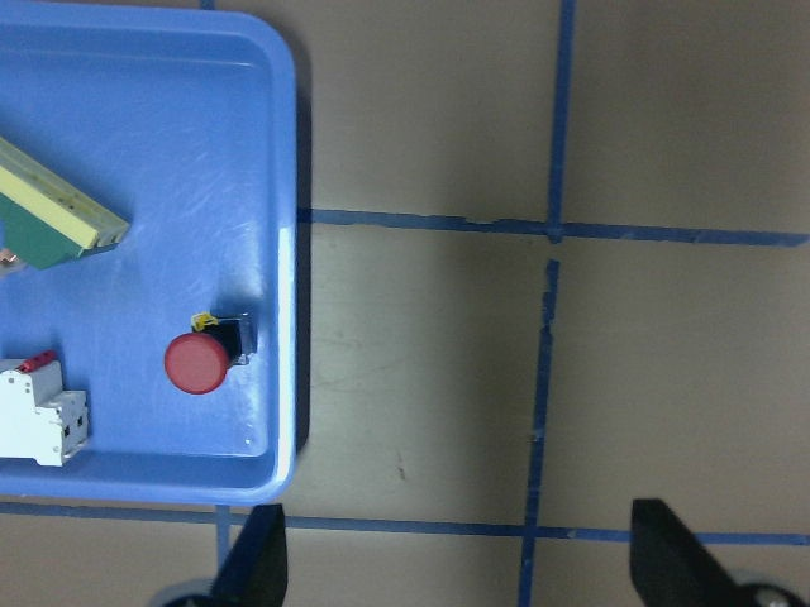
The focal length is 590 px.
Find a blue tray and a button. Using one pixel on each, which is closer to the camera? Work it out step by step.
Blue tray: pixel (161, 110), depth ≈ 39.9 cm
Button: pixel (195, 361), depth ≈ 35.5 cm
Compare the depths: 35.5 < 39.9
Closer: button
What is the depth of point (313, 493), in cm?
45.5
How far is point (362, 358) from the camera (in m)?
0.435
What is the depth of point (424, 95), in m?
0.399
